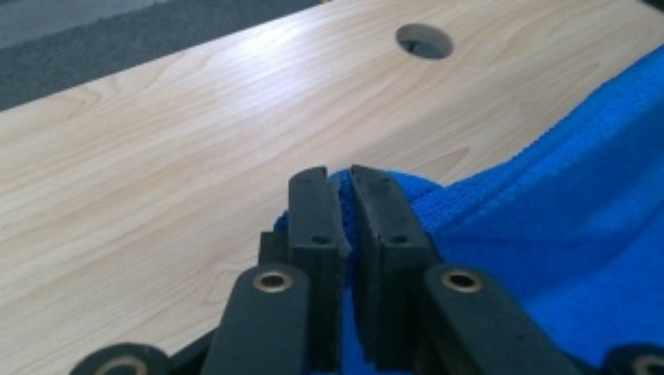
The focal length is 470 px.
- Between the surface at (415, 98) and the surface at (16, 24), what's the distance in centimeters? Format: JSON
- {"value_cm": 130.0}
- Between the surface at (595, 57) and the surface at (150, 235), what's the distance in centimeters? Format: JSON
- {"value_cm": 39.2}
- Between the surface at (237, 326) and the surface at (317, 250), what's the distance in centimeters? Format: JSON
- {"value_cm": 2.2}
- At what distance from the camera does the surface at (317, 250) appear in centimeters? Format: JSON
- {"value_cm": 7.9}
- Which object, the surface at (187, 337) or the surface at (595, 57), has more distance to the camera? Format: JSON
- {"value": "surface at (595, 57)"}
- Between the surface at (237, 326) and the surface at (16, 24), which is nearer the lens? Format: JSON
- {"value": "surface at (237, 326)"}
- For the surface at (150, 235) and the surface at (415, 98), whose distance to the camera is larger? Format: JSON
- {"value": "surface at (415, 98)"}
